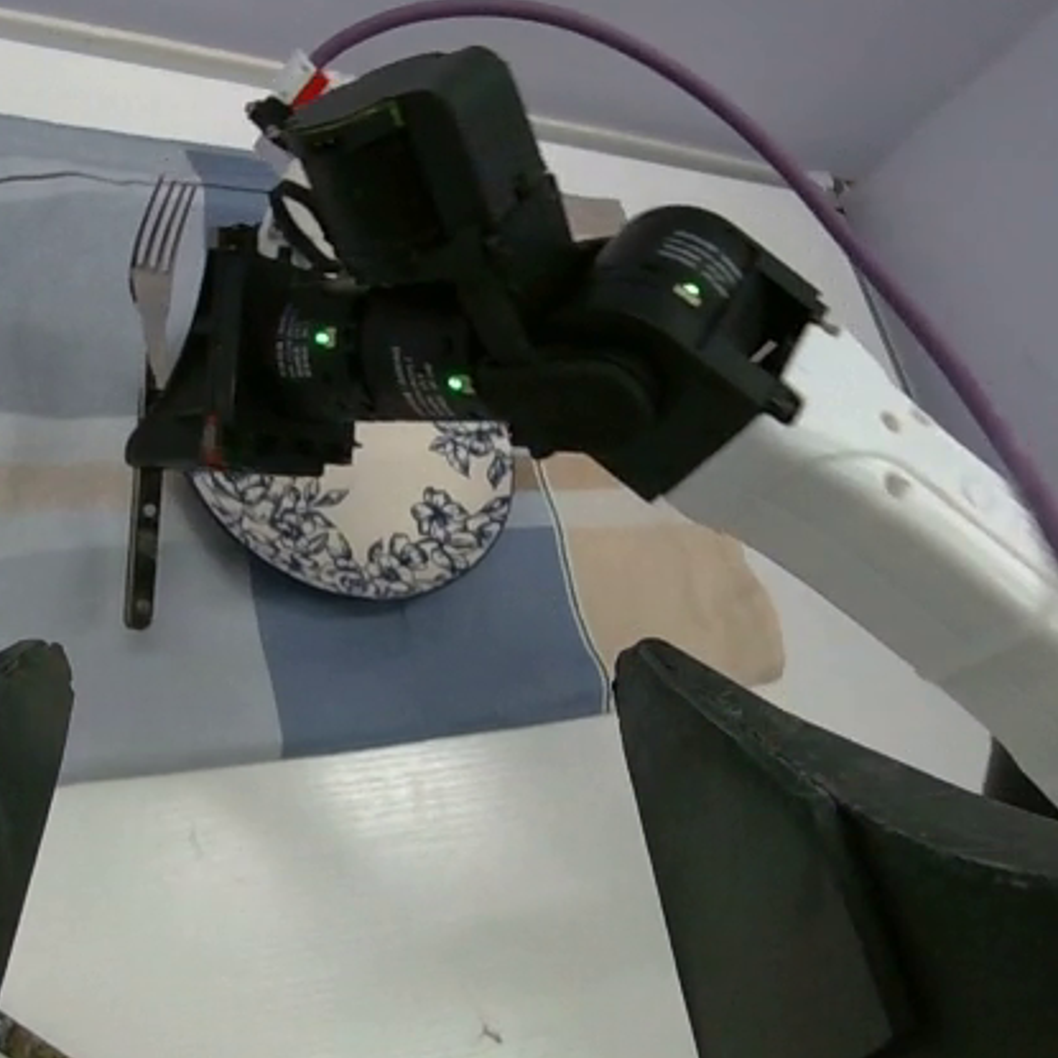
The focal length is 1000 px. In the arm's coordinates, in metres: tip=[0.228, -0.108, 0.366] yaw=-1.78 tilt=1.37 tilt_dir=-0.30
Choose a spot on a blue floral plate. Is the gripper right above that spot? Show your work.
Blue floral plate: pixel (363, 523)
Where the gripper would land: (64, 910)
Offset right in the image ~ 0.139 m
Offset up in the image ~ 0.217 m
Image right, in the arm's axes = (cos(yaw), sin(yaw)) = (cos(-1.78), sin(-1.78)) = (-0.208, -0.978)
Image up, in the arm's axes = (-sin(yaw), cos(yaw)) = (0.978, -0.208)
Move = offset right * image right + offset up * image up = 0.139 * (-0.208, -0.978) + 0.217 * (0.978, -0.208) = (0.183, -0.181) m
New position = tip + move = (0.228, -0.108) + (0.183, -0.181) = (0.411, -0.289) m
Length of the move = sqrt(0.183**2 + (-0.181)**2) = 0.257 m
Lined up (within 0.02 m)? 0.257 >= 0.02, so no
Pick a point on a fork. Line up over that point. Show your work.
Fork: pixel (151, 401)
Where the gripper would land: (64, 910)
Offset right in the image ~ 0.001 m
Offset up in the image ~ 0.213 m
Image right, in the arm's axes = (cos(yaw), sin(yaw)) = (cos(-1.78), sin(-1.78)) = (-0.208, -0.978)
Image up, in the arm's axes = (-sin(yaw), cos(yaw)) = (0.978, -0.208)
Move = offset right * image right + offset up * image up = 0.001 * (-0.208, -0.978) + 0.213 * (0.978, -0.208) = (0.208, -0.045) m
New position = tip + move = (0.228, -0.108) + (0.208, -0.045) = (0.436, -0.153) m
Length of the move = sqrt(0.208**2 + (-0.045)**2) = 0.213 m
Lined up to begin with (within 0.02 m)? 0.213 >= 0.02, so no
